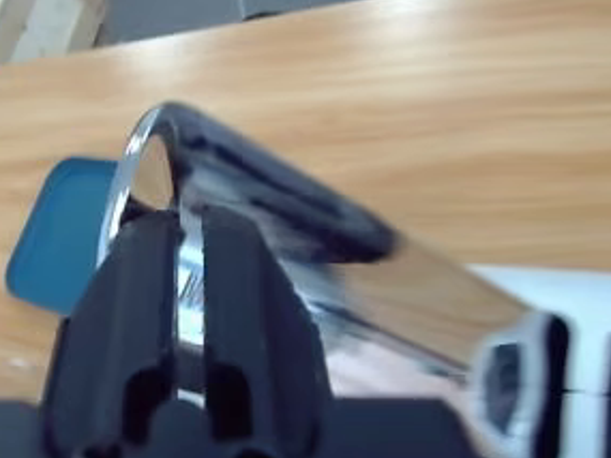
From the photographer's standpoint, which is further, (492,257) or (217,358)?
(492,257)

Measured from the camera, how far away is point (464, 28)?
538 millimetres

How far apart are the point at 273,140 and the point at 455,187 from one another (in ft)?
0.549

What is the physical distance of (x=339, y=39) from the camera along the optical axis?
1.925ft

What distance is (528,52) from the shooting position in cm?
50.7

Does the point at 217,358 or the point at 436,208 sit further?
the point at 436,208

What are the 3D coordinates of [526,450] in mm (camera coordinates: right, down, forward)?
(63, 64, 195)

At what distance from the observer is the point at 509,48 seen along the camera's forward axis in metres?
0.515

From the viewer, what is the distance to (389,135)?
0.525m

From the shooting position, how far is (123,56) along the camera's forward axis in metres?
0.714

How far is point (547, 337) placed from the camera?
20.4 cm

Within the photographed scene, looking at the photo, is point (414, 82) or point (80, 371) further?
point (414, 82)

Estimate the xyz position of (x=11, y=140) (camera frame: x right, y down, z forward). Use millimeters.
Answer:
(-361, -112, 745)

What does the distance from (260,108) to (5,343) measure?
0.350 meters

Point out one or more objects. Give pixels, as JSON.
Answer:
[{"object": "silver lever", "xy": [281, 219]}]

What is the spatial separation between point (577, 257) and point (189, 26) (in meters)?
1.644

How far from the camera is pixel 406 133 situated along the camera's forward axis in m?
0.520

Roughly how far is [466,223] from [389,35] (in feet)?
0.627
